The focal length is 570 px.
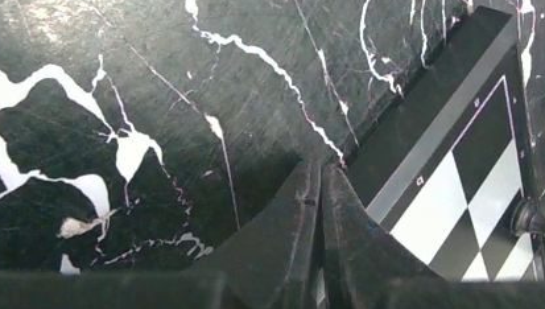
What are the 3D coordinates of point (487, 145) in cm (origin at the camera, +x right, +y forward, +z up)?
(7.1, 18.4, 0.3)

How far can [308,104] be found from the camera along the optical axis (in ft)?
0.468

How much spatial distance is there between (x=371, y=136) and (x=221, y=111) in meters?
0.056

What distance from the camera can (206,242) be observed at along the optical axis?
0.137m

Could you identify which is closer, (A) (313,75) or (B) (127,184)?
(B) (127,184)

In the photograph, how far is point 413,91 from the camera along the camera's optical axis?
16.7 cm

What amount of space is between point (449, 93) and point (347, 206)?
0.070m

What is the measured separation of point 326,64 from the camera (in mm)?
142

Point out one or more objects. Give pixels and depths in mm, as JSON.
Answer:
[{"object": "board", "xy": [463, 135], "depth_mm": 170}]

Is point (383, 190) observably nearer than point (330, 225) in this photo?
No

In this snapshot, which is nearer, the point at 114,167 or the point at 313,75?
the point at 114,167

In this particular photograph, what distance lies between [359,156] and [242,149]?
0.138ft

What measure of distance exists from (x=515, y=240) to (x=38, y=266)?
19.5 centimetres

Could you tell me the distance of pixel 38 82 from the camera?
0.317ft

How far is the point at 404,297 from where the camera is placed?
0.033m

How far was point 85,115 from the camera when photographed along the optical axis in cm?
10.4

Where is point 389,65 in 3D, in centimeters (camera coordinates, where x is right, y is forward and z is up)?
(3.4, 16.0, 2.6)

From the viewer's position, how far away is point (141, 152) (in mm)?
115
